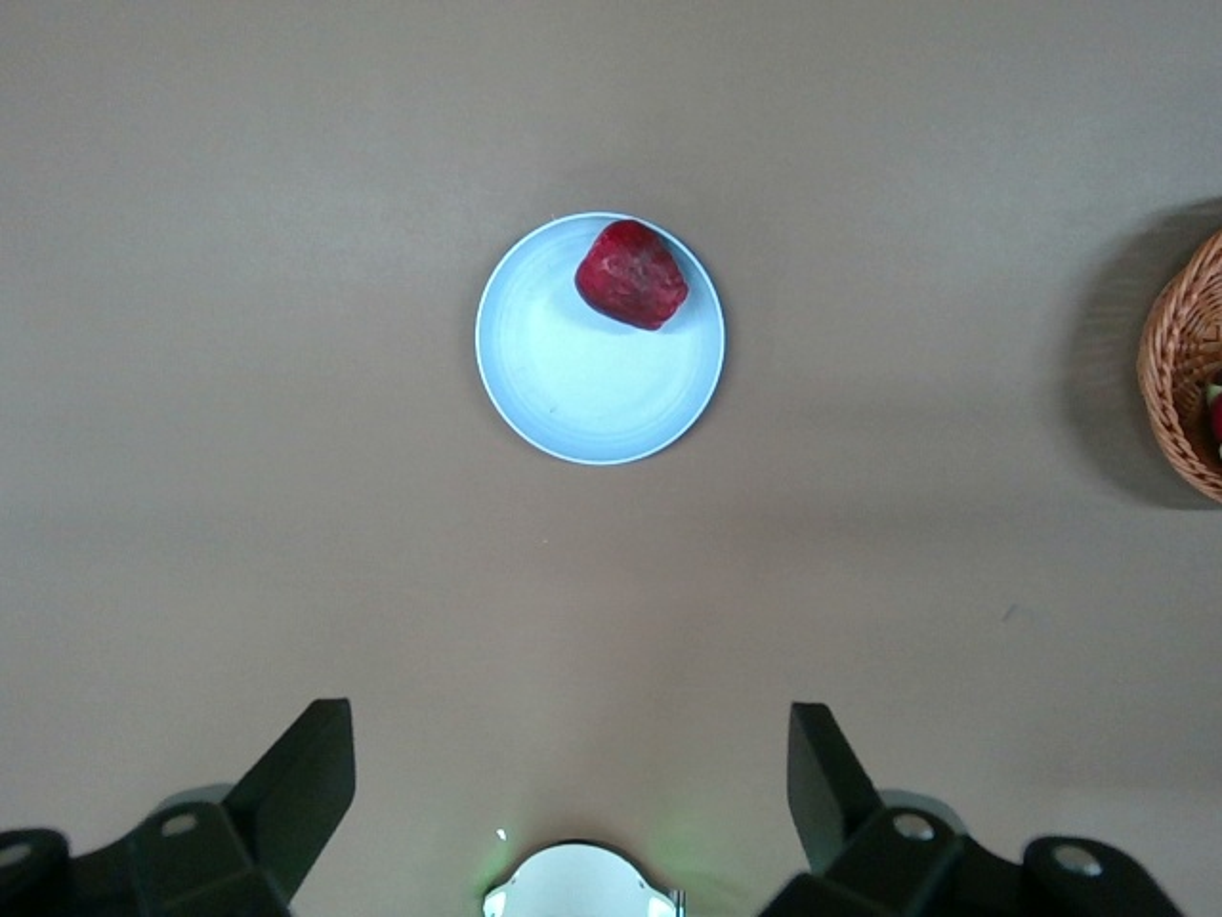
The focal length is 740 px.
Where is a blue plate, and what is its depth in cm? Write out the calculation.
Pixel: (596, 390)
Endpoints: (476, 338), (724, 338)
Span in pixels = 724 - 476 = 248 px
Physical span ≈ 19.9 cm
Depth = focal length · physical span / span in pixels = 740 · 19.9 / 248 = 59.4 cm
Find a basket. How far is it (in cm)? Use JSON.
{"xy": [1180, 339], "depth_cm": 57.6}
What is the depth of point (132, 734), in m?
0.715
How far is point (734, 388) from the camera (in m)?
0.615
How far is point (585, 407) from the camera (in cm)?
61.8
